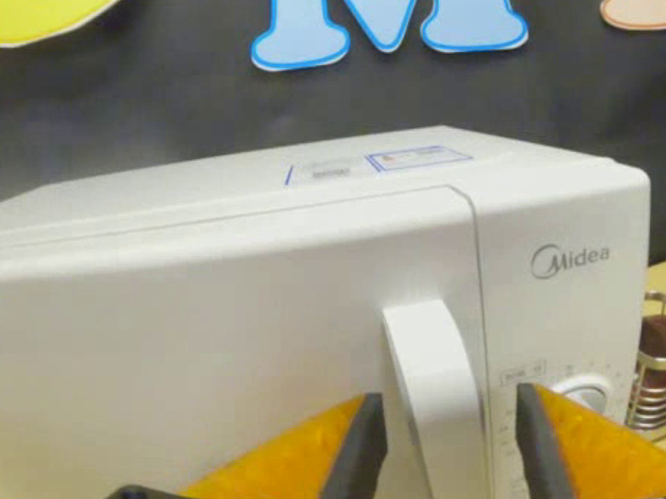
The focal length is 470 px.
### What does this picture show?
A white Midea microwave oven stands in front of a dark wall with colourful cut-out shapes, with orange and dark gripper fingers reaching towards its handle.

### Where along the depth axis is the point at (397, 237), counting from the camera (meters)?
0.143

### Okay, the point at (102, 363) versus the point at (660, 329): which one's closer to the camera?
point at (102, 363)

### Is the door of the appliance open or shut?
It looks shut.

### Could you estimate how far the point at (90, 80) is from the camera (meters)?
0.479

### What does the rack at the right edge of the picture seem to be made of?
Metal wire

